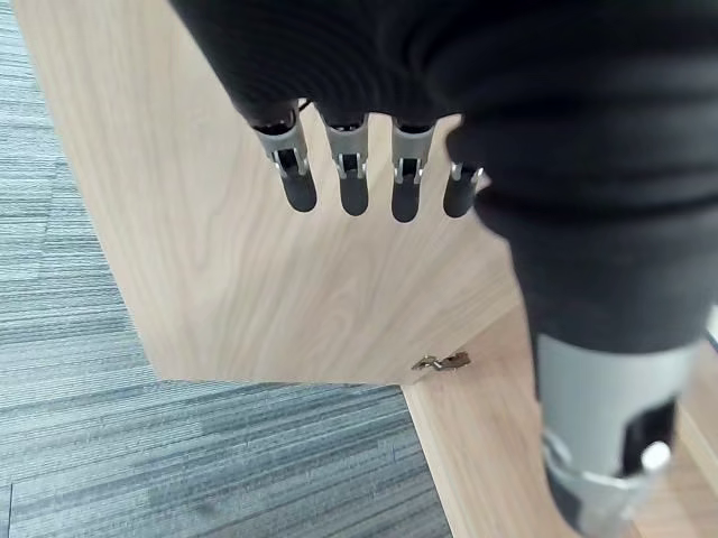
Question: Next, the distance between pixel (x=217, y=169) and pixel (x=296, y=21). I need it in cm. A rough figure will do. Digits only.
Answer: 20

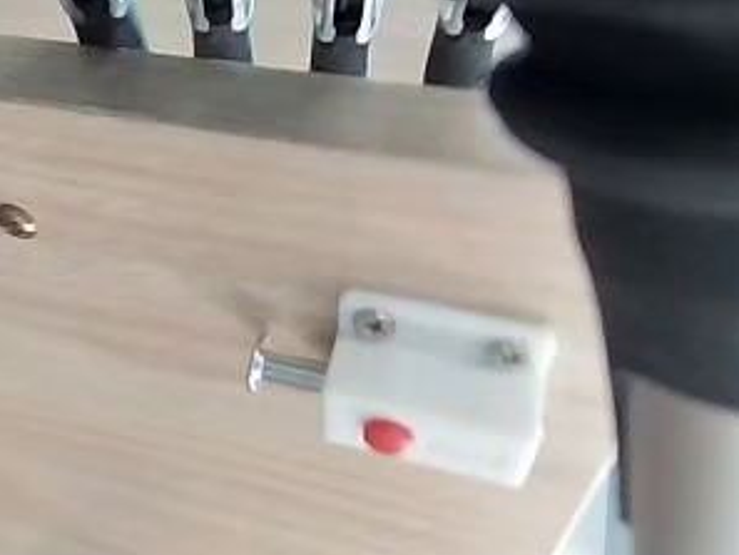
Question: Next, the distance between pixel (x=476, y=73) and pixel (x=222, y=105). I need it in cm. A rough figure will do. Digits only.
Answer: 5

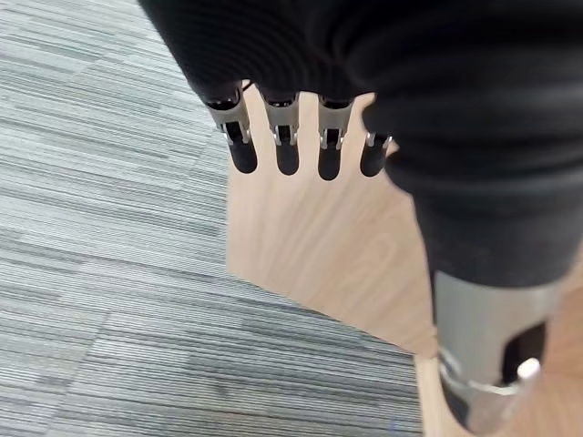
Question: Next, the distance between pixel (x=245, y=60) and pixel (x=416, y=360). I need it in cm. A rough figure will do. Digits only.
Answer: 58

